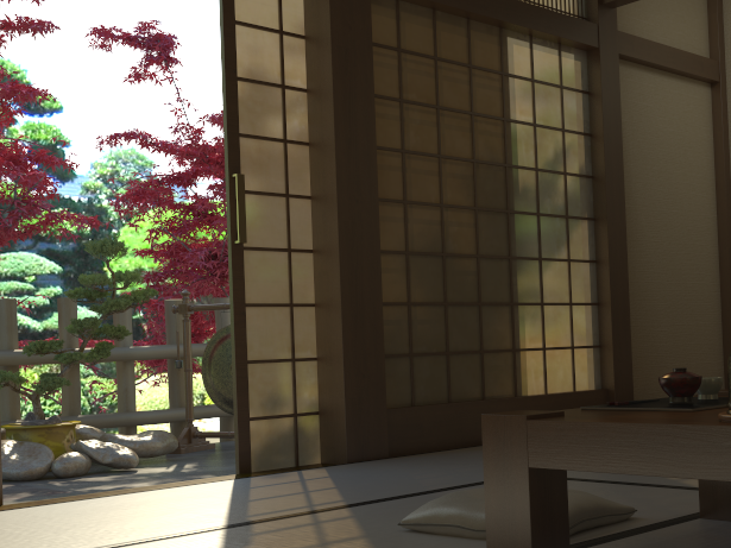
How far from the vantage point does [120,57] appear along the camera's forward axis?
11061 millimetres

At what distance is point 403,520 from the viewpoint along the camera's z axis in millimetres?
2870

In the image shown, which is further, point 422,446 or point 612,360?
point 612,360

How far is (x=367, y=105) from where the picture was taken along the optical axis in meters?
4.95

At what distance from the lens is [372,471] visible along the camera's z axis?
433 centimetres

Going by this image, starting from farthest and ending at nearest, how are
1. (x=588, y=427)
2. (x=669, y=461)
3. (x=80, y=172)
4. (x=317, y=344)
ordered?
(x=80, y=172) → (x=317, y=344) → (x=588, y=427) → (x=669, y=461)

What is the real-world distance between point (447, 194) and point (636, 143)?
1.73 meters

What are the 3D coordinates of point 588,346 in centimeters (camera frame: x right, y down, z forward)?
(130, 42, 606)

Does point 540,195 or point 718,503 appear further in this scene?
point 540,195

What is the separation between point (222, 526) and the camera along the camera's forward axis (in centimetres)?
310

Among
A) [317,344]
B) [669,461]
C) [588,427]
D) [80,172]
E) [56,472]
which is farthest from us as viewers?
[80,172]

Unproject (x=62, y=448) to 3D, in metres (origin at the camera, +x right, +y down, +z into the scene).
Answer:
(-1.70, 0.98, 5.96)

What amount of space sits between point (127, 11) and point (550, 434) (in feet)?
32.5

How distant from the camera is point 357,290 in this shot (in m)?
4.81

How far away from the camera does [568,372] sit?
5.93 meters

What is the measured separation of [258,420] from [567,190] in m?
2.43

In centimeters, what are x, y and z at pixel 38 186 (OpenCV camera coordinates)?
(-222, -59, 733)

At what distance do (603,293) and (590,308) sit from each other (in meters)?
0.12

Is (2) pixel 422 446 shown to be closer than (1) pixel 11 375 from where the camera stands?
Yes

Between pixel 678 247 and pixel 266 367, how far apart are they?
128 inches

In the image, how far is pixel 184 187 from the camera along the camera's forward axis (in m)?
9.50

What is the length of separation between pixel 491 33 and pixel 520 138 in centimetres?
58

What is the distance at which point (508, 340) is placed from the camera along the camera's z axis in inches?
221
